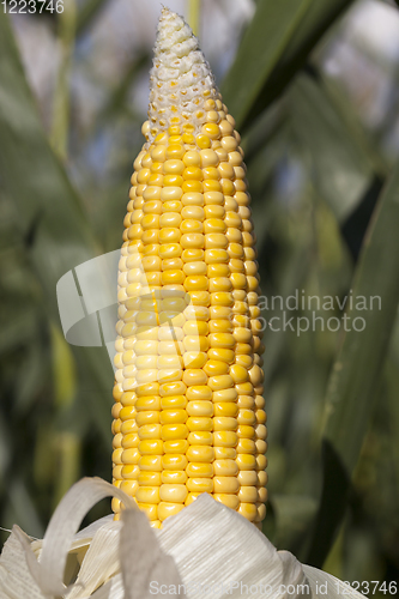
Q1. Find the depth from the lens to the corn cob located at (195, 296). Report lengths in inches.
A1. Around 9.8 in

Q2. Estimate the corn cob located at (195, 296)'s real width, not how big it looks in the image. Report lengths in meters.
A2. Around 0.044 m

